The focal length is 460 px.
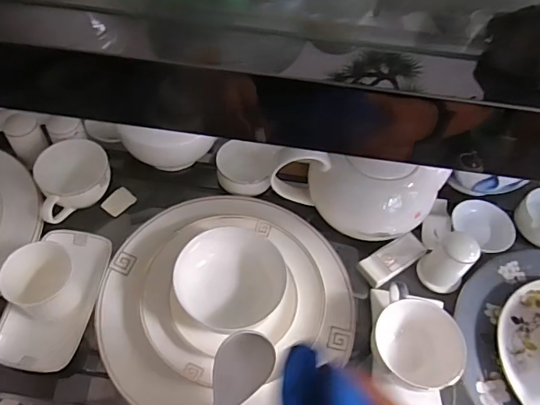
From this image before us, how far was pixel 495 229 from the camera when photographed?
593 mm

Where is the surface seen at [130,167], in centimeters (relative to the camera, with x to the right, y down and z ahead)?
(-20.9, -5.2, 67.2)

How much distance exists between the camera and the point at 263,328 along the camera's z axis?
0.472m

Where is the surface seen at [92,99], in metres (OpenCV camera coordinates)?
(-0.734, -0.426, 1.849)

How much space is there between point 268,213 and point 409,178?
17.1 cm

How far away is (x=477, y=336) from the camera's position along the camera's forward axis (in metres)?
0.501

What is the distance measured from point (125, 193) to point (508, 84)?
473 millimetres

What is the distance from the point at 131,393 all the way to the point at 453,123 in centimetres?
47.6

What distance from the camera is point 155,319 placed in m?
0.474

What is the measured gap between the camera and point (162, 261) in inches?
20.04

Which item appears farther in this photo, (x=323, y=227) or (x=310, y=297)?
(x=323, y=227)

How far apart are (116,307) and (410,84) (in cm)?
37.5

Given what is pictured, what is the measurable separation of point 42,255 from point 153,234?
13.0 centimetres

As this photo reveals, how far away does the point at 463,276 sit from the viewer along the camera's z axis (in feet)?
1.769

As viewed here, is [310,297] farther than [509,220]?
No

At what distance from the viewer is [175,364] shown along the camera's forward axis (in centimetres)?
45.3

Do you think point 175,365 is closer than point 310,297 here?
Yes

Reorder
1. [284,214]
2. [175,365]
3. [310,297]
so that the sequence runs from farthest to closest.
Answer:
[284,214] > [310,297] > [175,365]

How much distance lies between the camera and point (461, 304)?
525 mm

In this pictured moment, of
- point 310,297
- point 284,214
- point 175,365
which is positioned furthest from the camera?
point 284,214

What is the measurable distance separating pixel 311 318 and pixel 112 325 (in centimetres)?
21.4

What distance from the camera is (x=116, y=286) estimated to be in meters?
0.507

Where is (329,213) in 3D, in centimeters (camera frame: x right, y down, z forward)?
(7.0, 1.4, 55.0)
